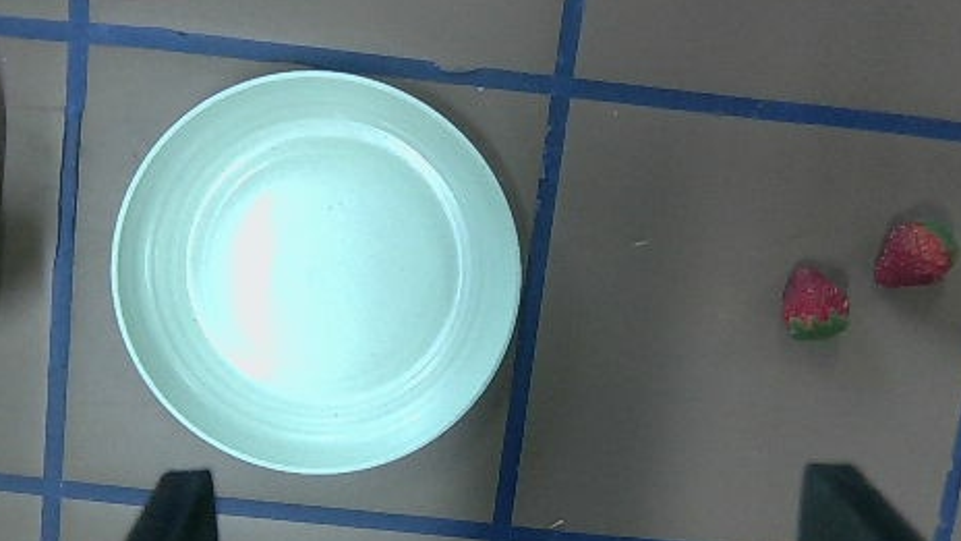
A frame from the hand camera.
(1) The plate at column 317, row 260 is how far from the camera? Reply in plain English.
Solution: 48.2 centimeters, roughly.
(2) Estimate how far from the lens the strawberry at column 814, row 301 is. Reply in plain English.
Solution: 47.2 centimeters, roughly.
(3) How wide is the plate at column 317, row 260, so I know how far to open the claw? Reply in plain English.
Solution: I'd estimate 19.6 centimeters.
